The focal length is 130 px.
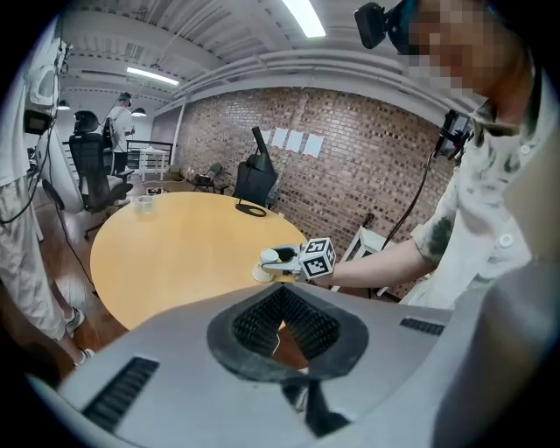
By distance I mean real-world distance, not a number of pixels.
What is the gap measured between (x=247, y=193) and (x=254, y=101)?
1771 mm

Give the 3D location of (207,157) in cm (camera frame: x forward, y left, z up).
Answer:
(256.5, 162.5, 141.9)

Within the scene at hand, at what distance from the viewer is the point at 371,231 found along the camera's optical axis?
1.462m

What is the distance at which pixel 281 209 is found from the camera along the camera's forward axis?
202.2 centimetres

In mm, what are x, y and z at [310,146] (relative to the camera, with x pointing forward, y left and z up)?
(1632, -400, 1018)

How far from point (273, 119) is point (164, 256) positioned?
2.244m

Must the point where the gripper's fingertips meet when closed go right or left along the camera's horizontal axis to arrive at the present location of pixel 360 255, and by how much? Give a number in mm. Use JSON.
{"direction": "right", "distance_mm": 738}

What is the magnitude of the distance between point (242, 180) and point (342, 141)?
135.2 cm

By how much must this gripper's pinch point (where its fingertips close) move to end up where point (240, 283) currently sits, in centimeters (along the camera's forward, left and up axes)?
(24.9, 12.7, -13.1)

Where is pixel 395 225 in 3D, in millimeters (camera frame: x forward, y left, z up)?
(1343, -1421, -49)

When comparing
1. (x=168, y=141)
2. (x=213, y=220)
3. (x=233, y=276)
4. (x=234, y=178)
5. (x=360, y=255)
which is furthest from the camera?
(x=168, y=141)

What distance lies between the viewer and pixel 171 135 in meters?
2.974

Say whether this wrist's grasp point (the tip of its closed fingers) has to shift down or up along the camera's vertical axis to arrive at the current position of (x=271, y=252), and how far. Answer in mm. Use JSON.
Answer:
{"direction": "down", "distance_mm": 41}

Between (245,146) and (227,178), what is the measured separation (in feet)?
2.370

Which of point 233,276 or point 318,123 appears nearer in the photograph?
point 233,276

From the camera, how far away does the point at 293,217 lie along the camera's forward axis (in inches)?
77.24

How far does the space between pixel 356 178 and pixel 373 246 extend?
2.855 feet

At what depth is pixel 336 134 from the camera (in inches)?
56.86

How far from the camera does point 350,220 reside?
160.7cm

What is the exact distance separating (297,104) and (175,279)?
231.7 centimetres

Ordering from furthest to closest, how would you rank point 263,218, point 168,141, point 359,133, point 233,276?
point 168,141
point 359,133
point 263,218
point 233,276

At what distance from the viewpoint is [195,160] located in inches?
109.72

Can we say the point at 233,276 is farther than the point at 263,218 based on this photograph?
No

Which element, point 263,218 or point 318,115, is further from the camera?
point 318,115

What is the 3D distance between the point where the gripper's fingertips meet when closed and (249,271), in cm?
34.2

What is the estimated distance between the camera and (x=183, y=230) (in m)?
0.470

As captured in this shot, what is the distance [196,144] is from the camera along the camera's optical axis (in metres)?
2.685
